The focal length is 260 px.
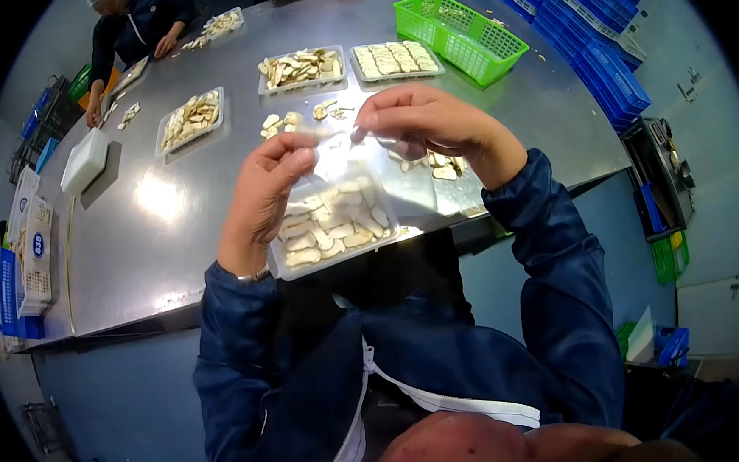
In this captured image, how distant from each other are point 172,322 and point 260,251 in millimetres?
1012

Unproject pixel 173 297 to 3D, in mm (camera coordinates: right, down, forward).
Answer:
(-405, 132, 411)

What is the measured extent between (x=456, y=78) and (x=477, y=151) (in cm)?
45.3

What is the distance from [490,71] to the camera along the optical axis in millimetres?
504

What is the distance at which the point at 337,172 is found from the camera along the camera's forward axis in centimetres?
46.6

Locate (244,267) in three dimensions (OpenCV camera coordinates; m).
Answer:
(-0.139, 0.039, 0.263)

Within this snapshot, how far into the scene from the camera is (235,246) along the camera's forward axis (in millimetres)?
252

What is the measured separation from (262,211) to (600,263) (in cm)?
39.5

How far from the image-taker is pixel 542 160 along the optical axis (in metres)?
0.230

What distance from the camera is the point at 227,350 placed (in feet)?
0.855

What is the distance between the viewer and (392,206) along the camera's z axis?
436 millimetres

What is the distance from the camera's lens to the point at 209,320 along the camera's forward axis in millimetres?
257

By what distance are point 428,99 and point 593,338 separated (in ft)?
0.908

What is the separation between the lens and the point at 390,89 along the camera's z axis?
0.223m

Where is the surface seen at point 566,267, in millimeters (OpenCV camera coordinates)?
(219, 39, 226)

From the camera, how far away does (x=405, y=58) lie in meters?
0.530
